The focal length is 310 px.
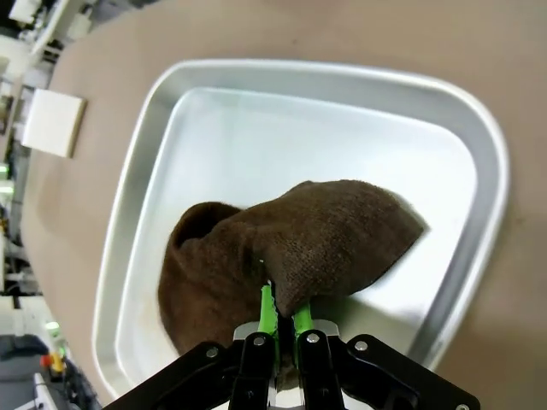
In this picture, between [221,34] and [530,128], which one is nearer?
[530,128]

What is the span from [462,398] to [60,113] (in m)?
0.615

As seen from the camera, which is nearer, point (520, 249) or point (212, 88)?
point (520, 249)

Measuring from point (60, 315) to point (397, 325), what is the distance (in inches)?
22.81

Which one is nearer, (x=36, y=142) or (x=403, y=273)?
(x=403, y=273)

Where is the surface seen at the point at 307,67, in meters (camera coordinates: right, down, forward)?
(0.021, -0.091, 0.182)

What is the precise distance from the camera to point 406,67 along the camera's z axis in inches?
6.51

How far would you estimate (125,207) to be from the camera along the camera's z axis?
11.36 inches

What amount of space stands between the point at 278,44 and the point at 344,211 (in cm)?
15.7

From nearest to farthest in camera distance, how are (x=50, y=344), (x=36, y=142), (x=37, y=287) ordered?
(x=36, y=142)
(x=50, y=344)
(x=37, y=287)

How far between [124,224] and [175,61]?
0.600 ft

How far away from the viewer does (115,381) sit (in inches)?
11.42

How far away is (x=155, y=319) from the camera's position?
0.906ft

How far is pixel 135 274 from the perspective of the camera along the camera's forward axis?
301 mm

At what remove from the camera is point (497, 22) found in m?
0.130

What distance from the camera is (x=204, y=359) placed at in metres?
0.089

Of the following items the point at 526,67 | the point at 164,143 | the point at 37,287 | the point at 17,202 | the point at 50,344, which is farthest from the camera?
the point at 37,287

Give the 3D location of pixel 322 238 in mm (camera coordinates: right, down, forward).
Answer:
(22, 12, 138)

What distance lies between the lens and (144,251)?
29.3cm

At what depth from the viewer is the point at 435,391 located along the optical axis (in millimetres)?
67

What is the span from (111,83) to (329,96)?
0.372 m

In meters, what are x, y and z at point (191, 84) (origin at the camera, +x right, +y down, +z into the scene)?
(-0.075, -0.117, 0.264)

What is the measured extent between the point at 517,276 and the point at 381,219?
0.080 metres
